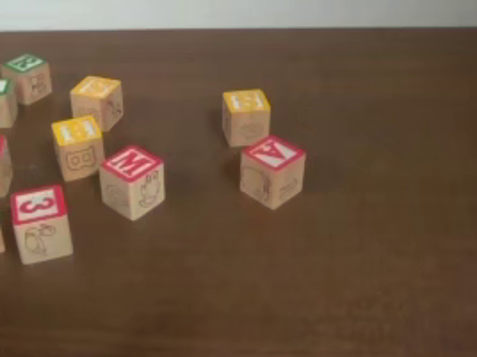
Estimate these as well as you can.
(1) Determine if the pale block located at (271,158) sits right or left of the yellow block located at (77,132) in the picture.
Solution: right
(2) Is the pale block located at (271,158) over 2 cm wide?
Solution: yep
